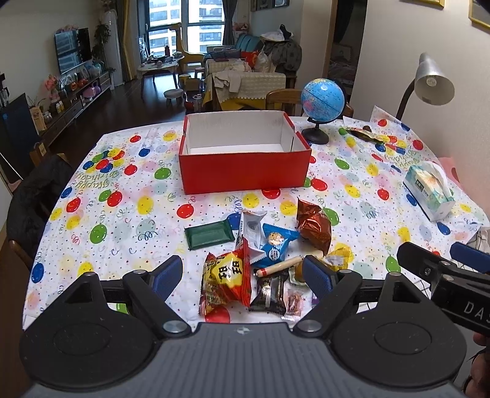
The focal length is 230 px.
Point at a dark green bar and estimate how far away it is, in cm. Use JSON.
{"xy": [208, 234], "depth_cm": 41.9}
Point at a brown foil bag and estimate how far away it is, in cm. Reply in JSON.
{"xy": [314, 221], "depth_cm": 39.3}
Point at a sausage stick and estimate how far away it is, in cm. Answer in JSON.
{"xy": [284, 266], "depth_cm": 35.1}
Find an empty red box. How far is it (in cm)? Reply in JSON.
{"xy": [245, 167], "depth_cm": 46.5}
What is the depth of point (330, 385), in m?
0.036
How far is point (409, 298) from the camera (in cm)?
7.0
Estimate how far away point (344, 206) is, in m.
0.493
